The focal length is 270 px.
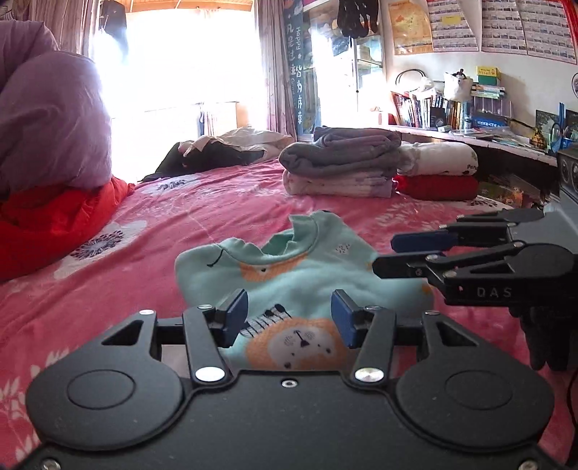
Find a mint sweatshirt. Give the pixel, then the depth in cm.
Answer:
(289, 275), 22.4 cm

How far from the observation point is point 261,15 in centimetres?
183.6

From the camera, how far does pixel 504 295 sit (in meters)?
0.104

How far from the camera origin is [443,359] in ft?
0.198

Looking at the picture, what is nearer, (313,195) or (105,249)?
(105,249)

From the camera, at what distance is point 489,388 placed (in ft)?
0.146

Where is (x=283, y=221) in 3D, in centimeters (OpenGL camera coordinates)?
(-1.1, 2.0, -44.2)

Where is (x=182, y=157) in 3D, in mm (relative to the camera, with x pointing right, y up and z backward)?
(-454, 319, -1040)

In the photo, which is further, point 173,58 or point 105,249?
point 173,58

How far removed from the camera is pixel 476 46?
1058 mm

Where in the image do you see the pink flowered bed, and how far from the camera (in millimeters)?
(181, 217), 503 millimeters

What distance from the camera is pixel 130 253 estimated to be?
365 millimetres

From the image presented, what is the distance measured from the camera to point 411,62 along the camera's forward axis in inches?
59.50

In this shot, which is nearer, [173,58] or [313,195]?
[313,195]

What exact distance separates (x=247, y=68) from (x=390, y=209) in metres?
3.291

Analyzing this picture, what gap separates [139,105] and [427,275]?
11.587 feet

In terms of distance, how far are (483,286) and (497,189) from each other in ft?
4.295

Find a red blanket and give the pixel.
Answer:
(54, 217)

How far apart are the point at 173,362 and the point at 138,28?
379.7 centimetres

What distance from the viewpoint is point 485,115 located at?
1.134 meters
